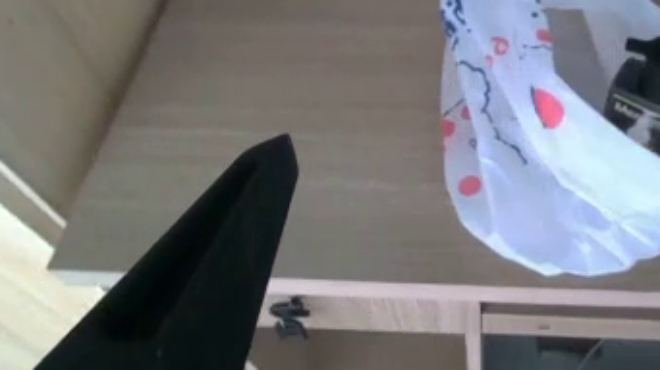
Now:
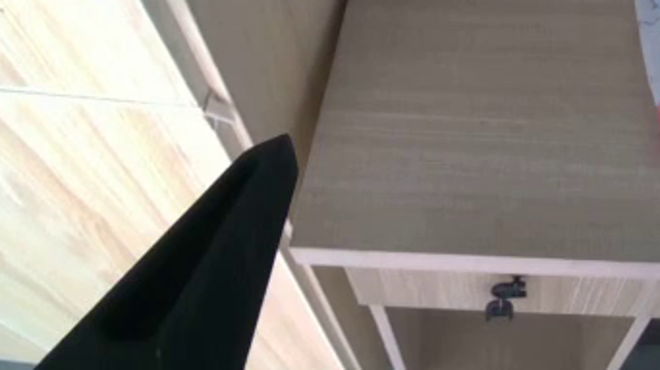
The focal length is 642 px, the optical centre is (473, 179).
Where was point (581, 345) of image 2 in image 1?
hidden
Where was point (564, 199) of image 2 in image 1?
[338, 217]
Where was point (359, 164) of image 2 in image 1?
[136, 183]
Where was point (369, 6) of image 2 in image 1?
[182, 18]
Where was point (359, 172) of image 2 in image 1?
[134, 191]
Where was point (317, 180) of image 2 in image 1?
[89, 199]
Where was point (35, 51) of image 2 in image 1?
out of view
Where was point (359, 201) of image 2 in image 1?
[128, 221]
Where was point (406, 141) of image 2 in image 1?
[188, 158]
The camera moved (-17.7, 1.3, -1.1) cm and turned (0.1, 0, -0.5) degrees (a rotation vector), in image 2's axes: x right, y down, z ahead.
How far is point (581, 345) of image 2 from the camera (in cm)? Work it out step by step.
In image 1: hidden, so can't triangulate
Depth ~ 104.2 cm
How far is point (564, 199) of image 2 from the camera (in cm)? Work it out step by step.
In image 1: (338, 217)
Lens distortion: small
Without the rotation = (338, 217) rotated by (-0.1, 0, 0.5) degrees = (338, 217)
Disparity in x = 338 - 564 = -226 px
Pixels from centre = 338 - 473 = -135 px
Depth = (focal length * move right - pixels from centre * move ahead) / disparity = (642 * (-17.7) - (-135) * (-1.1)) / (-226) = (-11363.4 - 148.5) / (-226) = -11511.9 / (-226) = 50.9 cm
